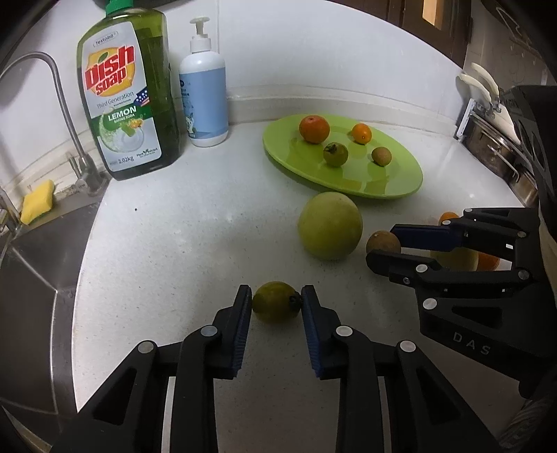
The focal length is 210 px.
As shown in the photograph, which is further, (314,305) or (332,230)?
(332,230)

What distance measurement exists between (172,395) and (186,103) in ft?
0.972

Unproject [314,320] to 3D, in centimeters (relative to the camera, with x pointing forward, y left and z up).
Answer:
(8.7, -1.7, -3.6)

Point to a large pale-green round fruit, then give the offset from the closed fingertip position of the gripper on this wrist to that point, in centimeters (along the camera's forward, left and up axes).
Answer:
(329, 226), offset (0.6, -3.5, 4.1)

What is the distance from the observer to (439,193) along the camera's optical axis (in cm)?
24.0

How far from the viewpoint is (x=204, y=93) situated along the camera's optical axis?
20.7 centimetres

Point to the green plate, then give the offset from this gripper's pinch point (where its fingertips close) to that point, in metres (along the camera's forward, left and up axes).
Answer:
(400, 184), offset (0.082, -0.145, 0.095)

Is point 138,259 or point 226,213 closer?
point 138,259

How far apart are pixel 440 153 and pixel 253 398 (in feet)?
1.752

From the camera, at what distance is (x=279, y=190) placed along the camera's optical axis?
21.4 cm

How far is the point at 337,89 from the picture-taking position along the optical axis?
332mm

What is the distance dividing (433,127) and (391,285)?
0.573m

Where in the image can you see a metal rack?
(500, 150)

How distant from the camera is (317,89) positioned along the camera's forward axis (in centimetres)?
32.4

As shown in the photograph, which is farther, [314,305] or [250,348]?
[250,348]

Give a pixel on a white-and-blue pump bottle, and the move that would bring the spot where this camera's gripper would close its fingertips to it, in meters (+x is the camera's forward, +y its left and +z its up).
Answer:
(203, 101), offset (0.085, 0.089, 0.200)

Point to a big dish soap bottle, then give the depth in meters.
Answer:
(127,93), 0.144 meters

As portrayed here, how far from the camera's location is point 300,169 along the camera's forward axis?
203 mm

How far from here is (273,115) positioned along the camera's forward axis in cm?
33.4

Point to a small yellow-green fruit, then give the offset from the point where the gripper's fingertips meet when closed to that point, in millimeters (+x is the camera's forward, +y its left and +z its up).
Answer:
[273,301], offset (-26, 1, 2)

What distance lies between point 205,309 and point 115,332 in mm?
76

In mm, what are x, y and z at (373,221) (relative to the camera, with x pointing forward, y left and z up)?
(193, -95, 15)

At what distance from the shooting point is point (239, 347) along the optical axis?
0.078 metres
